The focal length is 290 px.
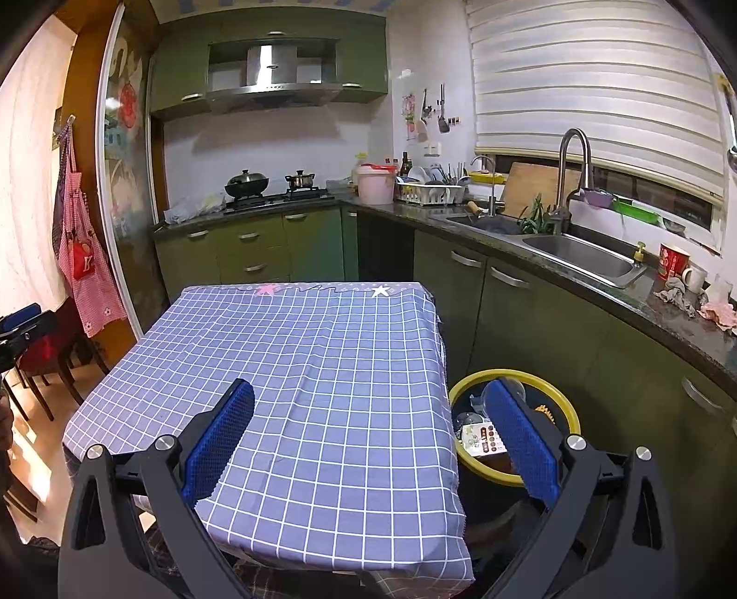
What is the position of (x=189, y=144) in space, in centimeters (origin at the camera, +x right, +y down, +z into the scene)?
(-139.1, -121.1, 165.7)

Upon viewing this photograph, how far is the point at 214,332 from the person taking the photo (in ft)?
1.680

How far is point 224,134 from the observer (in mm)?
1750

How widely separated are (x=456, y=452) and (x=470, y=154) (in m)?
1.614

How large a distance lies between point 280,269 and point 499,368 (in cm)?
149.9

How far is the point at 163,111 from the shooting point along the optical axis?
1246 mm

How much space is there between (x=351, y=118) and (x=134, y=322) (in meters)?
2.226

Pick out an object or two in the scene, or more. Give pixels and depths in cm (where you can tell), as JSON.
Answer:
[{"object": "printed packet", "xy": [485, 438], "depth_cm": 34.6}, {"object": "dark chair", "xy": [53, 360]}, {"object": "bin", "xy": [570, 407], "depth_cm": 36.0}]

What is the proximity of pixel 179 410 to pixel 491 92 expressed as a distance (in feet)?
6.013

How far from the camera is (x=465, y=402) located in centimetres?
43.9

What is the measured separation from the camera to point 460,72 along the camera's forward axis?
4.087 feet

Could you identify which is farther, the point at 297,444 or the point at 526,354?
the point at 526,354

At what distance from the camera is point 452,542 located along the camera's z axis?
0.187 m

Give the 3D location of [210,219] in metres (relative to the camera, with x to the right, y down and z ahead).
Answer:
(-0.989, -0.507, 1.545)

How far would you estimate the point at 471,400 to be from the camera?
44.6 centimetres

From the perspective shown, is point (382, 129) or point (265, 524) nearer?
point (265, 524)

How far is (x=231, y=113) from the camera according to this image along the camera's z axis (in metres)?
1.695

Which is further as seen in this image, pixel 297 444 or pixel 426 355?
pixel 426 355
